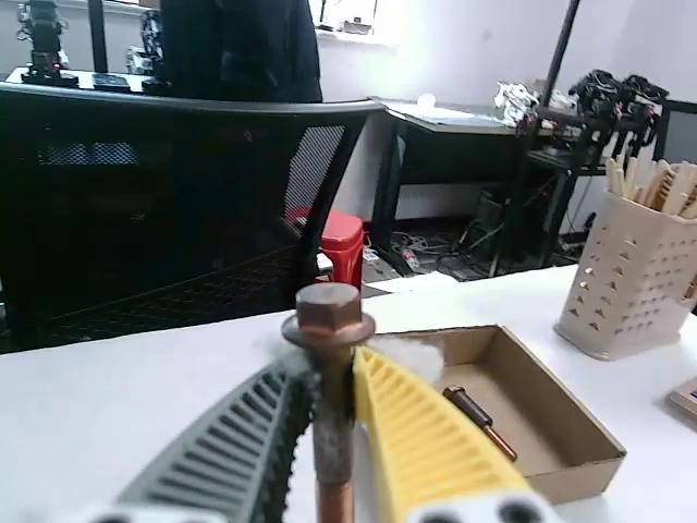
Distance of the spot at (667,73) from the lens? Roughly 2470 mm.
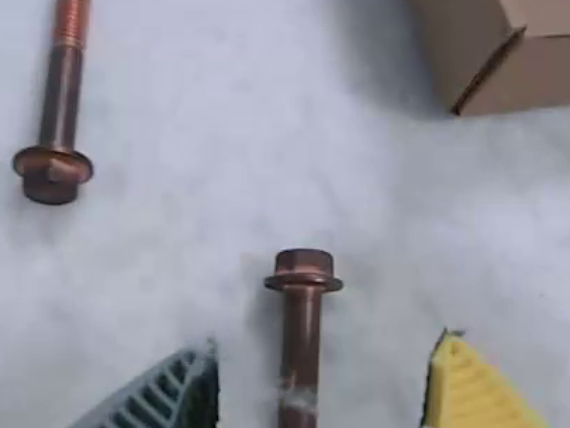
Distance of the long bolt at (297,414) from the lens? Roughly 156 mm.
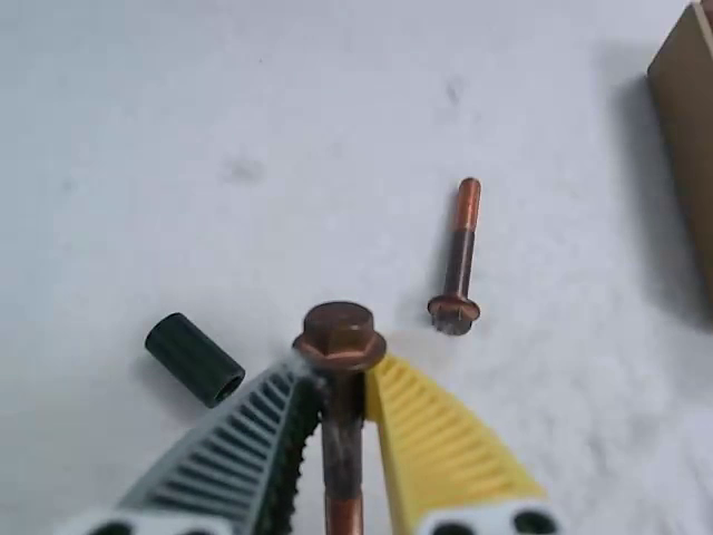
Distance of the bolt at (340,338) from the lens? Roughly 111 mm.
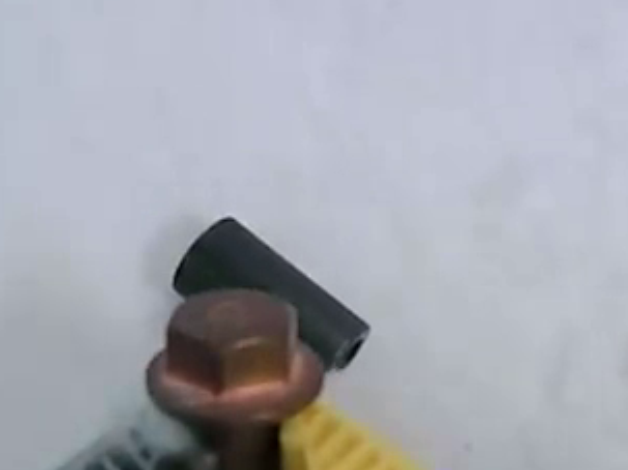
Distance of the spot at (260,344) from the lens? Roughly 107 mm.
